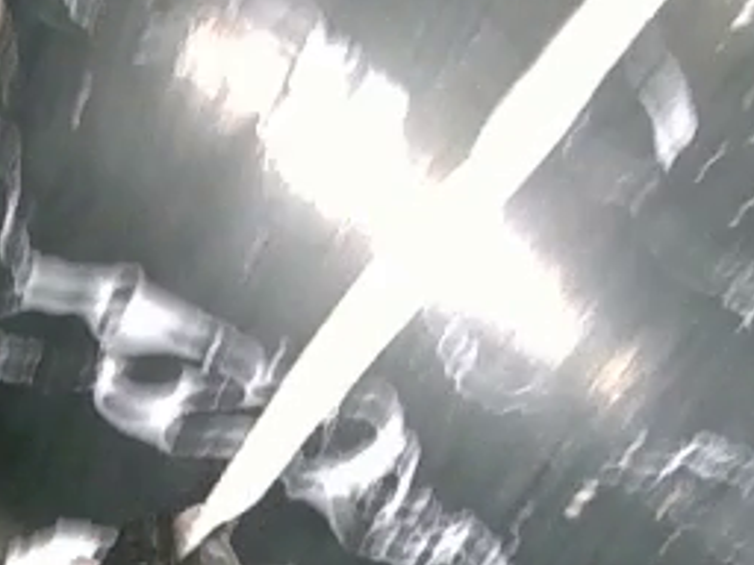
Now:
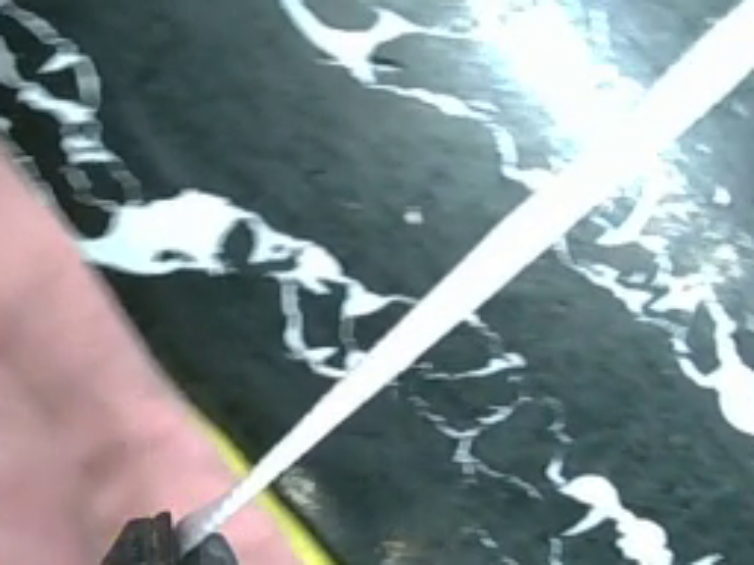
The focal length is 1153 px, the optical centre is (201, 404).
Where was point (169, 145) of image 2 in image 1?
[36, 506]
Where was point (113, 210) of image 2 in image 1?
[2, 561]
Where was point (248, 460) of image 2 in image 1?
out of view
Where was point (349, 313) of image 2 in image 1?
out of view
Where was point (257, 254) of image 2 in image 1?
out of view
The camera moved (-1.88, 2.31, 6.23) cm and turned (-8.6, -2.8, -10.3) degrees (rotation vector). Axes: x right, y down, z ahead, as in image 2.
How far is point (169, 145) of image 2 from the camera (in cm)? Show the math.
Match in image 1: (36, 506)
Lens distortion: small
Corrected for the turn = (36, 506) rotated by (8.6, 2.8, 10.3) degrees = (93, 307)
Shift in y = 307 - 145 = 162 px
Pixels from centre = 307 - 404 = -97 px
Depth = (focal length * move down - pixels from centre * move ahead) / shift = (1153 * 2.31 - (-97) * 6.23) / 162 = (2663.43 - (-604.31)) / 162 = 3267.74 / 162 = 20.2 cm
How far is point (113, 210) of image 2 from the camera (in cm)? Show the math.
Match in image 1: (2, 561)
Lens distortion: small
Corrected for the turn = (2, 561) rotated by (8.6, 2.8, 10.3) degrees = (52, 355)
Shift in y = 355 - 210 = 145 px
Pixels from centre = 355 - 404 = -49 px
Depth = (focal length * move down - pixels from centre * move ahead) / shift = (1153 * 2.31 - (-49) * 6.23) / 145 = (2663.43 - (-305.27)) / 145 = 2968.7 / 145 = 20.5 cm
